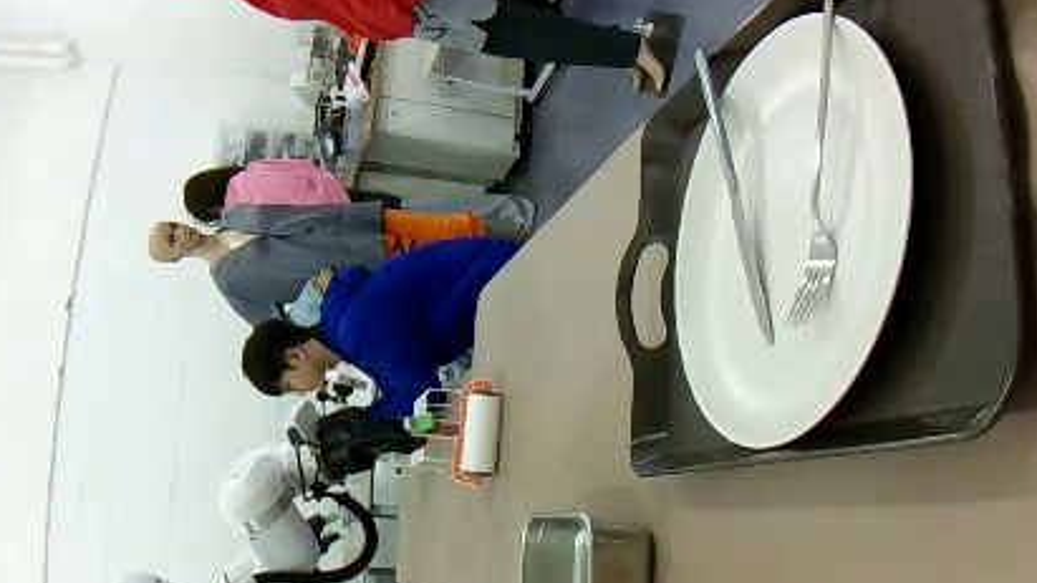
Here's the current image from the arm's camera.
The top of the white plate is 2.5 centimetres above the table.
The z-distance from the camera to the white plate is 54.2 centimetres.
